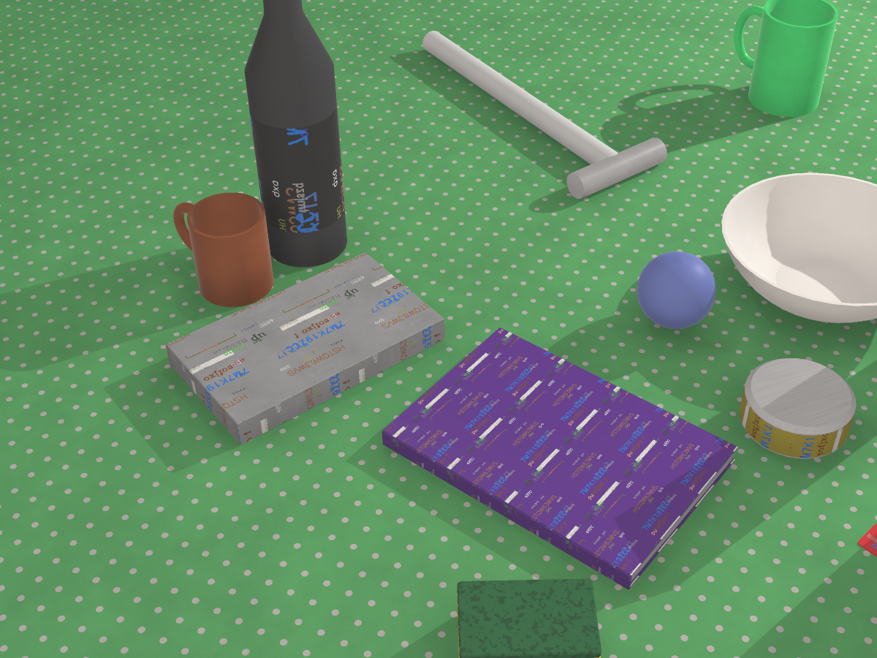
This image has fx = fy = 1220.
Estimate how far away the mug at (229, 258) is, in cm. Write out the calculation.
Real size ≈ 10.2 cm
Opposite edges: (214, 194), (240, 305)
Size in pixels = √((240 - 214)² + (305 - 194)²) = 114 px
Depth = focal length · real size / size in pixels = 1220 · 10.2 / 114 = 109.2 cm
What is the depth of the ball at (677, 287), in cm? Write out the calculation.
Real size ≈ 6.5 cm
Opposite edges: (648, 317), (703, 262)
Size in pixels = √((703 - 648)² + (317 - 262)²) = 78 px
Depth = focal length · real size / size in pixels = 1220 · 6.5 / 78 = 101.7 cm
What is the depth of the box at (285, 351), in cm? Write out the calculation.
Real size ≈ 20.6 cm
Opposite edges: (199, 396), (408, 288)
Size in pixels = √((408 - 199)² + (396 - 288)²) = 235 px
Depth = focal length · real size / size in pixels = 1220 · 20.6 / 235 = 106.9 cm
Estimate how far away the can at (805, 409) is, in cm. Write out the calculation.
Real size ≈ 8.3 cm
Opposite edges: (743, 394), (851, 421)
Size in pixels = √((851 - 743)² + (421 - 394)²) = 111 px
Depth = focal length · real size / size in pixels = 1220 · 8.3 / 111 = 91.2 cm
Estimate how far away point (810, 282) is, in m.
1.102
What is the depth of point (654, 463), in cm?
92.5
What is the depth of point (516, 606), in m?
0.803
